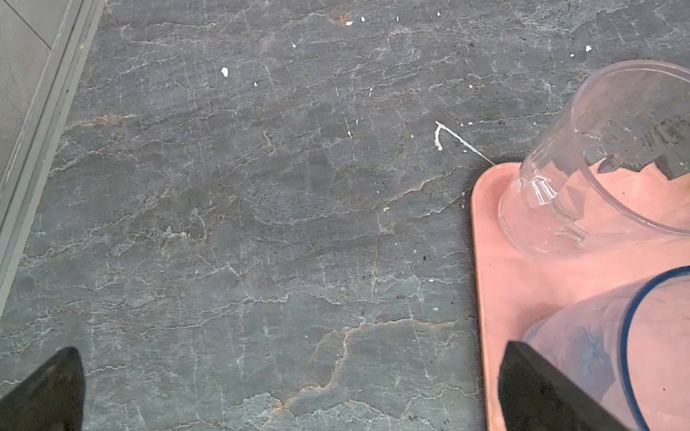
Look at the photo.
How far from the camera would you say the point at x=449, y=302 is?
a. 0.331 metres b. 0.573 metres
a. 0.331 metres
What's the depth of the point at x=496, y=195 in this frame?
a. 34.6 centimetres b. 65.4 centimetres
a. 34.6 centimetres
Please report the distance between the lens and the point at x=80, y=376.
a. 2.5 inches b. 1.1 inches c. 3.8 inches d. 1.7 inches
c. 3.8 inches
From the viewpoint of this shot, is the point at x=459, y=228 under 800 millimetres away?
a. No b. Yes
b. Yes
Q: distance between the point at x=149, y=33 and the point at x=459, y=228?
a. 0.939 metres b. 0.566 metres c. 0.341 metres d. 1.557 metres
c. 0.341 metres
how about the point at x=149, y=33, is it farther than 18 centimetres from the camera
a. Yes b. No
a. Yes
